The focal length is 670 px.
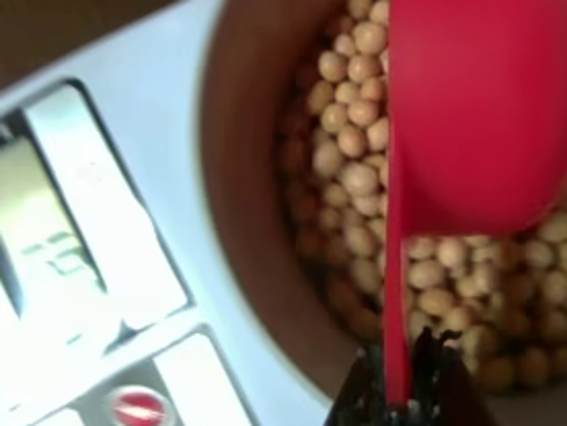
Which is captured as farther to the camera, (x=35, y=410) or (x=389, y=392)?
(x=35, y=410)

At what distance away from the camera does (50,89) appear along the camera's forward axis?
0.185 metres

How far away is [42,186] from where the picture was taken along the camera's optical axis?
0.183 m

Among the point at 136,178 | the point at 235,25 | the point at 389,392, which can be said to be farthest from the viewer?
the point at 136,178

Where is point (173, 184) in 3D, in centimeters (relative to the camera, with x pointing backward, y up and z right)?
(-17.6, 0.8, -2.7)

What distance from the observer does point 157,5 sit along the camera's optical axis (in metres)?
0.208

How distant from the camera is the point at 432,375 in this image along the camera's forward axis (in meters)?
0.081

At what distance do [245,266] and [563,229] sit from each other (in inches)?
2.78

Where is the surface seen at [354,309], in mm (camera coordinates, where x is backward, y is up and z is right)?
(-139, -20, 15)

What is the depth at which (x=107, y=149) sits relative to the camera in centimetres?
18.0

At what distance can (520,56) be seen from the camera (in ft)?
0.299

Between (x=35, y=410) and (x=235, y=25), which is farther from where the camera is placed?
(x=35, y=410)

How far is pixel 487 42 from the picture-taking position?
91 millimetres

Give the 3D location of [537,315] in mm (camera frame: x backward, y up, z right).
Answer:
(-138, -22, 54)

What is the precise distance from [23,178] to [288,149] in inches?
3.11

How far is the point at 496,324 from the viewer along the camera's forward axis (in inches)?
5.43

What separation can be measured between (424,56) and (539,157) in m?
0.024

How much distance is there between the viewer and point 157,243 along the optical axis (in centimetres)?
17.5

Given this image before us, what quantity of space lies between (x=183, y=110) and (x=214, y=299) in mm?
49

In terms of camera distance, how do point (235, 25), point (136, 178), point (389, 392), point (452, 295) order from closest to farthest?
point (389, 392) < point (235, 25) < point (452, 295) < point (136, 178)

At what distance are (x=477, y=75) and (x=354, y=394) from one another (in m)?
0.047

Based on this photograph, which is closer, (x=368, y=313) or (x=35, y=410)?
(x=368, y=313)

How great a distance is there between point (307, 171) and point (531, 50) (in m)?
0.063
